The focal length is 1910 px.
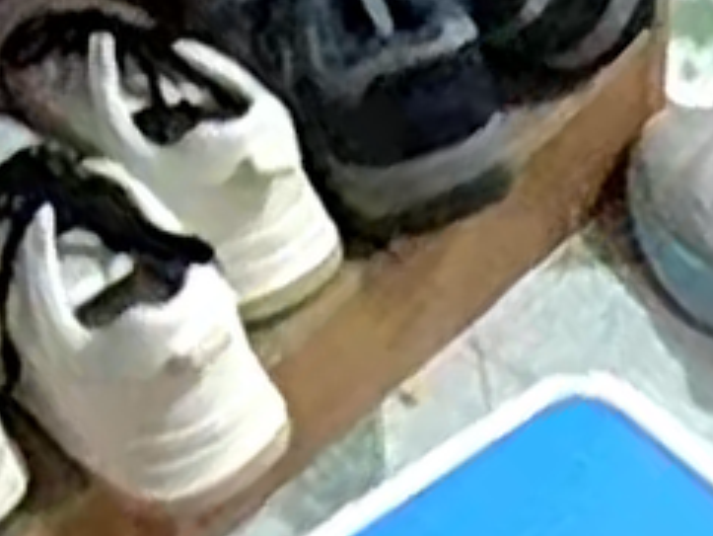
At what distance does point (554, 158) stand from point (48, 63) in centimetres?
28.2

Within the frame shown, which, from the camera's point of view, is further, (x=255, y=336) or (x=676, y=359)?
(x=676, y=359)

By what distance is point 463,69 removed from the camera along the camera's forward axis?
2.924 feet

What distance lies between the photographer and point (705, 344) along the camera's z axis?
1.014 meters

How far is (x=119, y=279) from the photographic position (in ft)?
2.669

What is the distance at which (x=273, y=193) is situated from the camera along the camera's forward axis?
0.847 m

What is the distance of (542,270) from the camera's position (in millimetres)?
1039

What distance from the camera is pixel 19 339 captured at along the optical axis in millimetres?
809

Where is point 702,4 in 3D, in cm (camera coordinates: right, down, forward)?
(21.9, -16.7, 120.4)

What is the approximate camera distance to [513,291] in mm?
1029

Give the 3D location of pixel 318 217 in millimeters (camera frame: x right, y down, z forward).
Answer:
(-18, -24, 895)

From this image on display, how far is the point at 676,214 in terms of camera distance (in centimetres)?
102.1

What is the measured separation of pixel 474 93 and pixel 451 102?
0.012 meters

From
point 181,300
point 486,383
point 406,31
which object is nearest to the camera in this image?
point 181,300

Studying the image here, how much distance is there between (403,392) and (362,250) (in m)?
0.102

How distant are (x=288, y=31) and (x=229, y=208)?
121 mm

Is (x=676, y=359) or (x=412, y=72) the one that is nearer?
(x=412, y=72)

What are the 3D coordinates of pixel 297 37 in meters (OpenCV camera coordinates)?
(-0.028, -0.110, 0.910)

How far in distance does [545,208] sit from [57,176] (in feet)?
1.024

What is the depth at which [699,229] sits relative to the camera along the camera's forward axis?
1006mm

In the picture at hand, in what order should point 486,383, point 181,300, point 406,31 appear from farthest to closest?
1. point 486,383
2. point 406,31
3. point 181,300

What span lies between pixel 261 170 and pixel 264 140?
0.050ft
